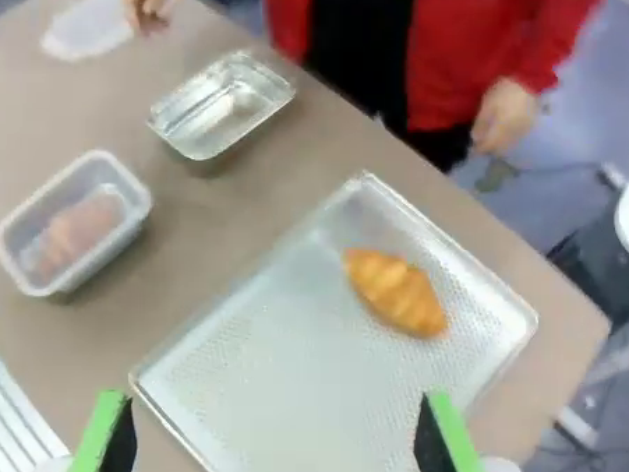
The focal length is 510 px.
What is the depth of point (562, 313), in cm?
59.4
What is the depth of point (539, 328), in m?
0.586
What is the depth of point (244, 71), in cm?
71.9
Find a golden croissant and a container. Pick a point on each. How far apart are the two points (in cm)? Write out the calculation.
Golden croissant: at (399, 292), depth ~ 55.9 cm
Container: at (88, 211), depth ~ 62.8 cm
Gap in the image plane ~ 39.7 cm
Depth gap = 62.8 - 55.9 = 6.9 cm
Total distance = sqrt(gap in the image plane**2 + depth gap**2) = sqrt(39.7**2 + 6.9**2) = 40.3 cm
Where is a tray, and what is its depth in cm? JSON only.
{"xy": [288, 390], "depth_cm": 56.2}
